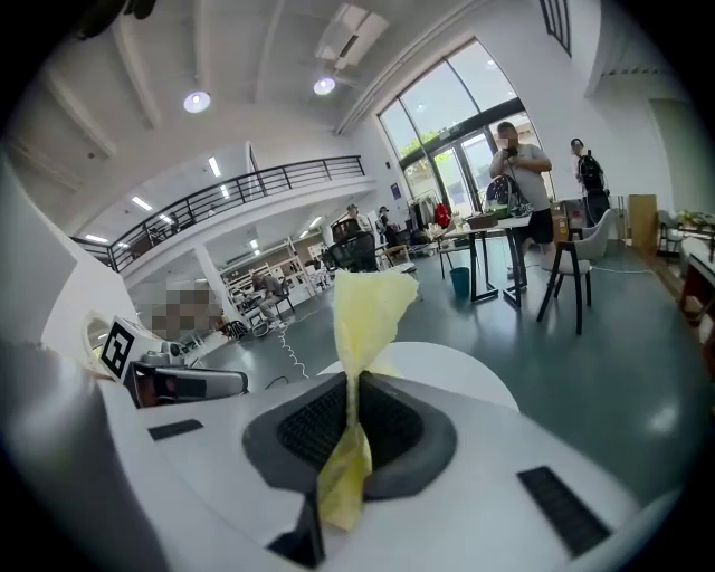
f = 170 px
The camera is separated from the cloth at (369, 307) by 0.11 m.
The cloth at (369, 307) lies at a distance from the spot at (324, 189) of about 5.07 m.
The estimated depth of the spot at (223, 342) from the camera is 3.34 m.
